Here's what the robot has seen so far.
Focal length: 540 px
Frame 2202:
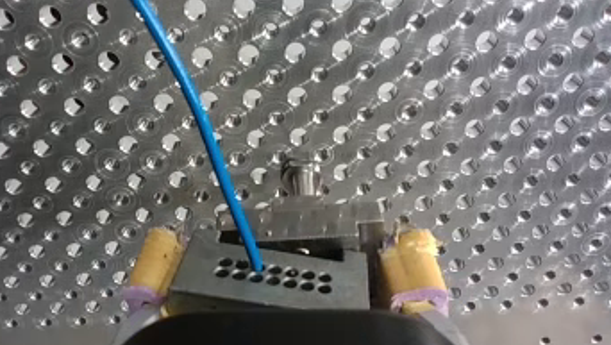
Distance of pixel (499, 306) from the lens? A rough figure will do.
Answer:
32 cm
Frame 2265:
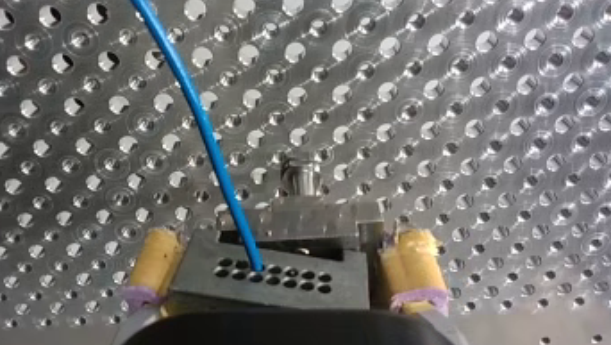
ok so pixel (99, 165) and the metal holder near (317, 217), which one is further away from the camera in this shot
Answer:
pixel (99, 165)
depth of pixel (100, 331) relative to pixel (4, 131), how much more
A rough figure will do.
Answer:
7 cm
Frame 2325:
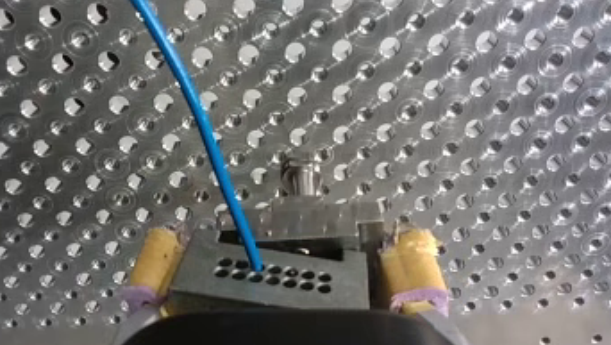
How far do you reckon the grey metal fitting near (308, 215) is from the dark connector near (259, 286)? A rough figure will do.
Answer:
3 cm
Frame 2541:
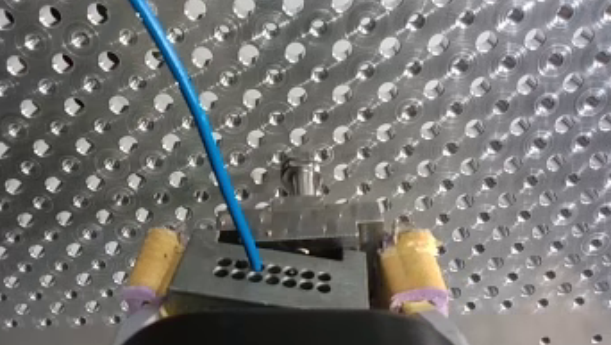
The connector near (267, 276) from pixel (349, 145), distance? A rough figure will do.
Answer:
14 cm
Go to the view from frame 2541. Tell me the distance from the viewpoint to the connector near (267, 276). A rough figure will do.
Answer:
13 cm
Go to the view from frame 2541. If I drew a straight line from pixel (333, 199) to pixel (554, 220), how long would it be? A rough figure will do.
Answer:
12 cm
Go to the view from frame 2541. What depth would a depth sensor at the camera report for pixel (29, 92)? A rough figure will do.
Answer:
24 cm
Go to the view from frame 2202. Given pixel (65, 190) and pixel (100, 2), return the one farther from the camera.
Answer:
pixel (65, 190)
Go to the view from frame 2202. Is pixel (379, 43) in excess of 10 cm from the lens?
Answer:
yes
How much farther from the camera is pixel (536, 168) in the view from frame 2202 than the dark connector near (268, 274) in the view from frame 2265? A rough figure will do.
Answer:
14 cm
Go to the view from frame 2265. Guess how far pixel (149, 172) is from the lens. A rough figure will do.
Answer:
27 cm
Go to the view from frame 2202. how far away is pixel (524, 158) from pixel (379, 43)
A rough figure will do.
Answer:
9 cm
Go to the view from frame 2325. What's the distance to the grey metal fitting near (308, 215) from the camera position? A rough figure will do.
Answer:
15 cm
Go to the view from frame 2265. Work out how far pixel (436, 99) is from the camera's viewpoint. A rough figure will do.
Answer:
25 cm
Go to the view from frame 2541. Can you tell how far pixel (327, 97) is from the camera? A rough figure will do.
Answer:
25 cm
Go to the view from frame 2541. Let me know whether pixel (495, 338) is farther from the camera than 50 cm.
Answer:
no
